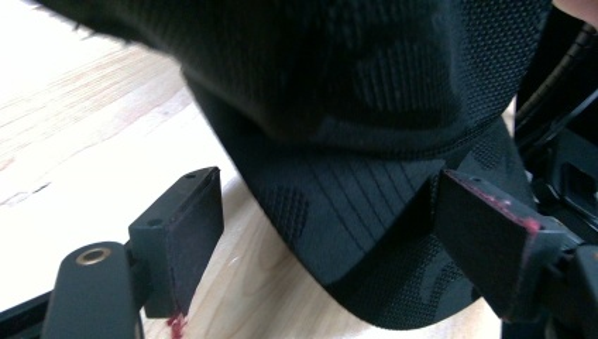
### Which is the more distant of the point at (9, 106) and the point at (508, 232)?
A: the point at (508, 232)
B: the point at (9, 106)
B

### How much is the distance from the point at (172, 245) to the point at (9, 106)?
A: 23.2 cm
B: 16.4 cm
B

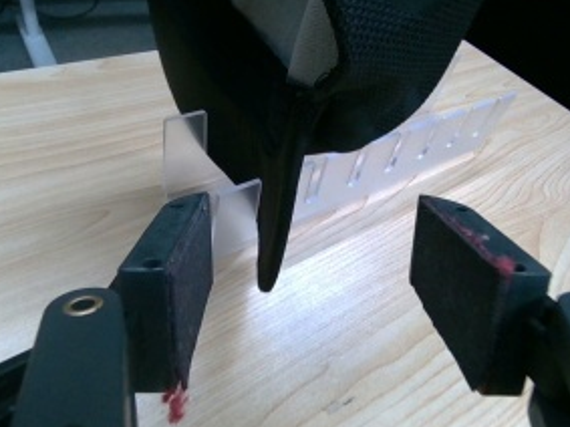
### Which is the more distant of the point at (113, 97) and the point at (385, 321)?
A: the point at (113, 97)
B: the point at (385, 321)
A

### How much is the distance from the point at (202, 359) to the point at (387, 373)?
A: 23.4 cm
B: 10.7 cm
B

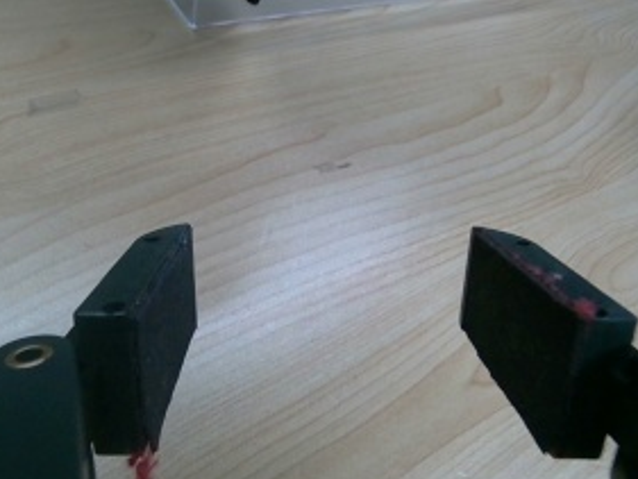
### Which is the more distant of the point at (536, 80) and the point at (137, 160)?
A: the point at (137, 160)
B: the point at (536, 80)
B

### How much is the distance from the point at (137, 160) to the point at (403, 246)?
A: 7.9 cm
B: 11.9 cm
B

